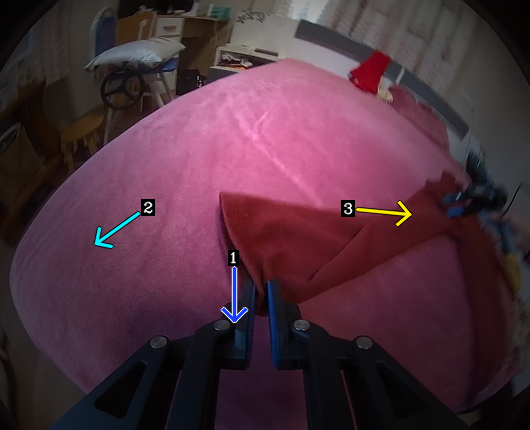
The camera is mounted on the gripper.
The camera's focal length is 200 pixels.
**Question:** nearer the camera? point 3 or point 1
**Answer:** point 1

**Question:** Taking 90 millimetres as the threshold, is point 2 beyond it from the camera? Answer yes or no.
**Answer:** Yes.

